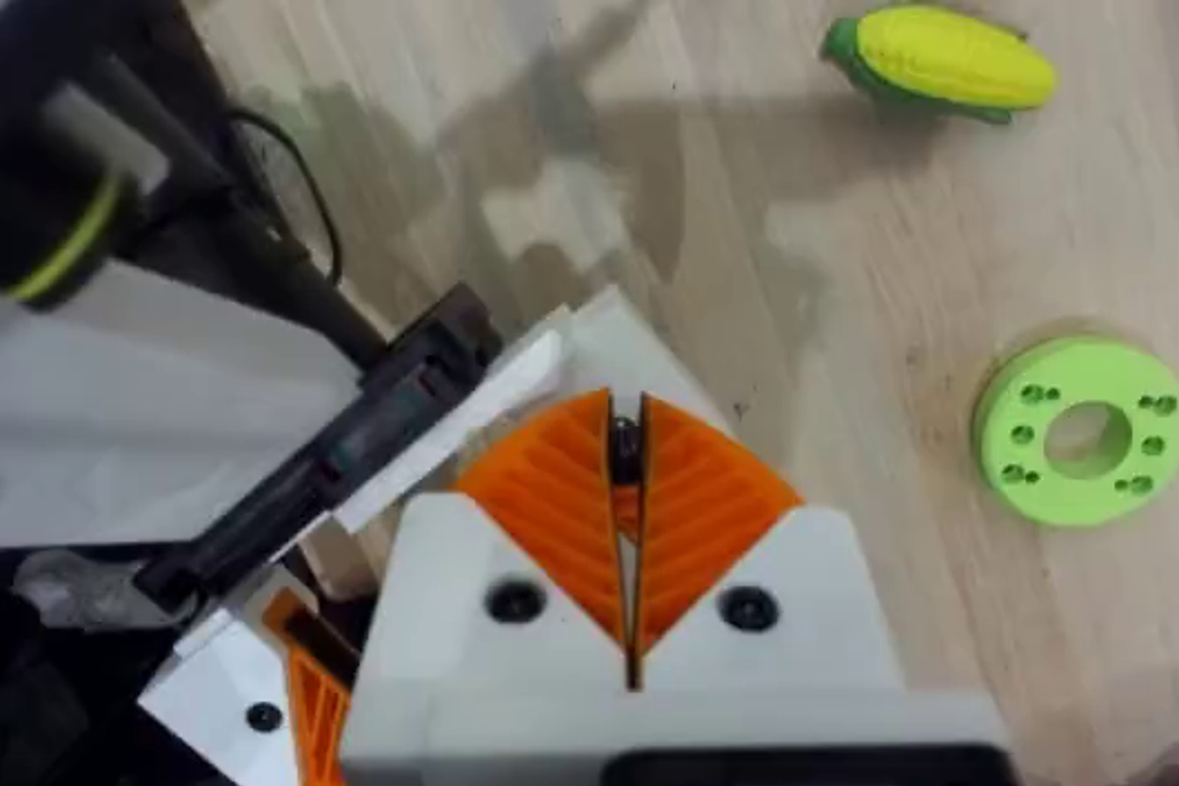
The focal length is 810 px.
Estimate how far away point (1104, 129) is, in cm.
34.2
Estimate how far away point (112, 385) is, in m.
0.13
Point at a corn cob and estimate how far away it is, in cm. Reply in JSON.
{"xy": [944, 63], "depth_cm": 31.1}
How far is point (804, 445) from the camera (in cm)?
39.2
